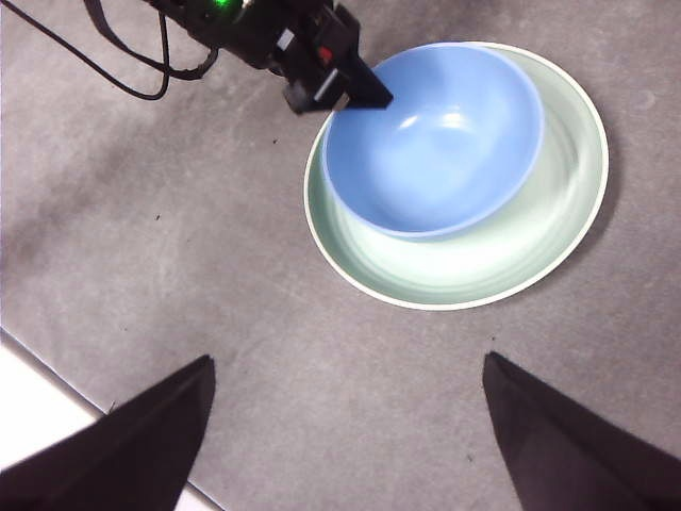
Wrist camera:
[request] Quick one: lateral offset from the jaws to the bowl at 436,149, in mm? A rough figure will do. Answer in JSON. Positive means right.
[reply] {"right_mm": 65}
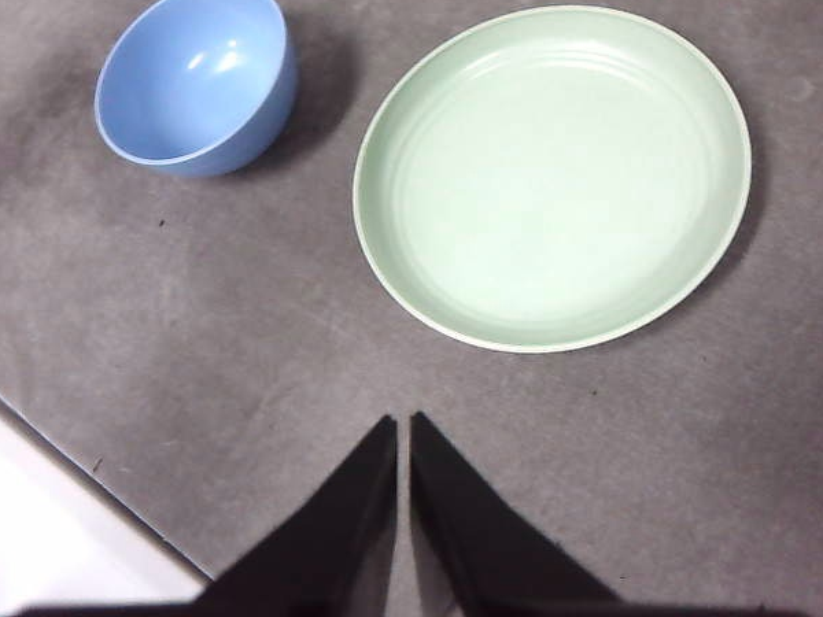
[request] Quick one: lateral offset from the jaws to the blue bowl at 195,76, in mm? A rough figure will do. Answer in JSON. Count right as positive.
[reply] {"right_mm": -143}
